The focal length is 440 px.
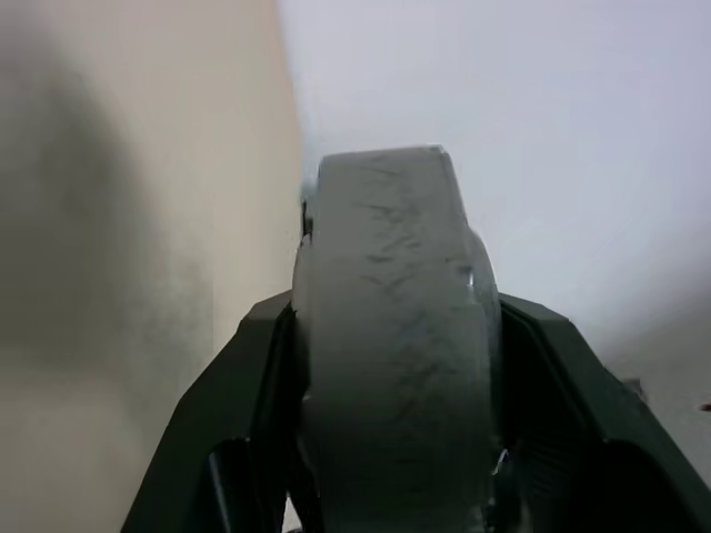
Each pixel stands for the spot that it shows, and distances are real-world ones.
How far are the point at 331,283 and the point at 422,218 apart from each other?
0.073 feet

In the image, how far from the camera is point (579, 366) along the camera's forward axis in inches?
2.58

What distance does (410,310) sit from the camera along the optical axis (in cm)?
7.0

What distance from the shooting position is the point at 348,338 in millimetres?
69

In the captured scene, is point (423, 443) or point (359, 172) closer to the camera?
point (423, 443)

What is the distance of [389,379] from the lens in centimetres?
6.7

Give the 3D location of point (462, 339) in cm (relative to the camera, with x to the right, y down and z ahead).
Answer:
(1.7, 1.1, 6.8)

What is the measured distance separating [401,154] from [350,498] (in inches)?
2.66

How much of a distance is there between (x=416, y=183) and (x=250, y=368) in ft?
0.158

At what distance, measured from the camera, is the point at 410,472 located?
6.8 cm

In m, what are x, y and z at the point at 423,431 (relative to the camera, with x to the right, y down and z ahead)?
(0.010, 0.025, 0.066)

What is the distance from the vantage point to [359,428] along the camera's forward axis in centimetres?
6.6

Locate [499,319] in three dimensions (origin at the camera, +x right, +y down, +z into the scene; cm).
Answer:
(2.6, 0.9, 7.9)

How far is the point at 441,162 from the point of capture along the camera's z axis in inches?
3.66

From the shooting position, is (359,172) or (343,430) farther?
(359,172)

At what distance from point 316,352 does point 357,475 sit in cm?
2.1

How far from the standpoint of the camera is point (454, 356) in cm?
6.7

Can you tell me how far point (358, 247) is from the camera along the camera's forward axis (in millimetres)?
78

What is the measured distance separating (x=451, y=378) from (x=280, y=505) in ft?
0.112

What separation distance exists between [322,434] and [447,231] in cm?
4.1

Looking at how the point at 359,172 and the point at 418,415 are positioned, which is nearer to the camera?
the point at 418,415
